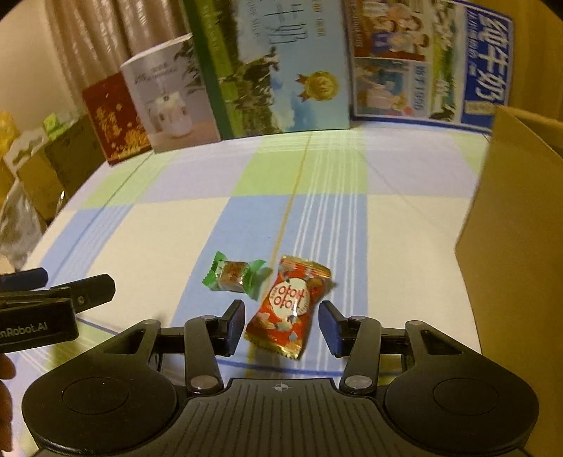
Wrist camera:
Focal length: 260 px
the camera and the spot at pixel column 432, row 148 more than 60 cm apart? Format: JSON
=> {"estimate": false}
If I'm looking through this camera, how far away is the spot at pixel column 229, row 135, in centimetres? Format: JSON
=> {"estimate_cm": 37.9}
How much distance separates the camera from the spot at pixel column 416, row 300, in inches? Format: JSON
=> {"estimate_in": 6.5}
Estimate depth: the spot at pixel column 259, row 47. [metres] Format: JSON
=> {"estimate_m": 0.272}
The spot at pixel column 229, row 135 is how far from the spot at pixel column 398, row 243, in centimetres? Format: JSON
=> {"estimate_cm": 30.0}
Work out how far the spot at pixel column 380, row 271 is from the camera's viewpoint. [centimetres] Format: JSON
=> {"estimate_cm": 18.8}
